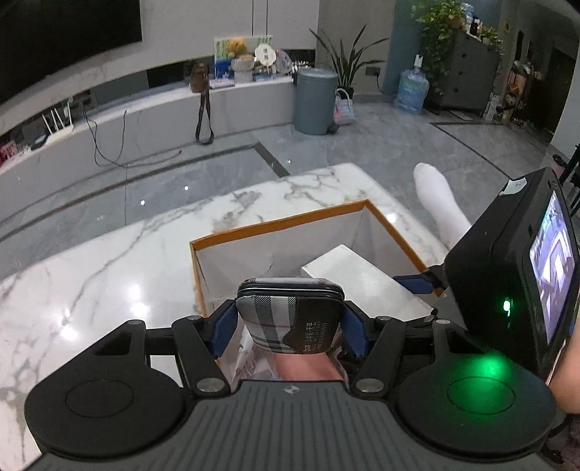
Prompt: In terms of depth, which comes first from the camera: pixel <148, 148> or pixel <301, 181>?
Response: pixel <301, 181>

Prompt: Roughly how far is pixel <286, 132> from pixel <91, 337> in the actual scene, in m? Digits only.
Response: 1.56

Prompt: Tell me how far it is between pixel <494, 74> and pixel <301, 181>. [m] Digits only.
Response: 3.46

